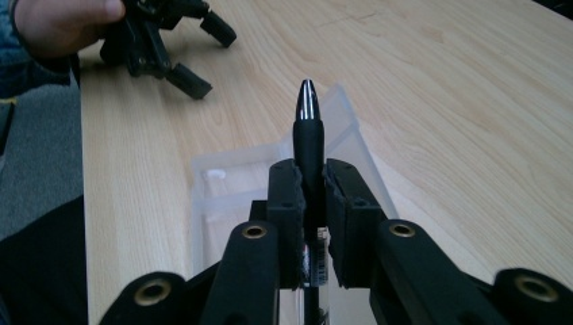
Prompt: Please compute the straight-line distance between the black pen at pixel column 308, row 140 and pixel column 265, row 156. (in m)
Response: 0.162

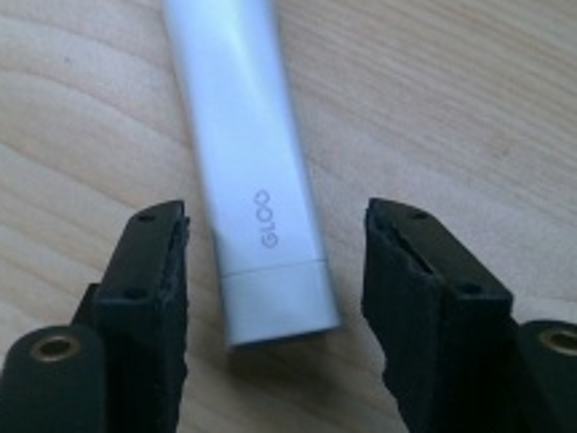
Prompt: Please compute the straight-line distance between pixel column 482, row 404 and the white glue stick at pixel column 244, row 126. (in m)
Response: 0.060

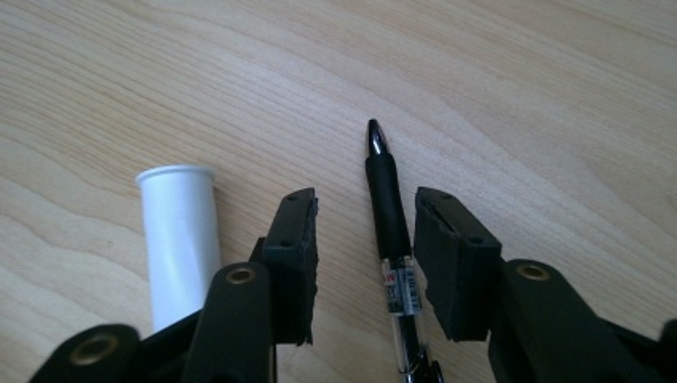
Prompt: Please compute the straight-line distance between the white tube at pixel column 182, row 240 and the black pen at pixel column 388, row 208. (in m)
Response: 0.071

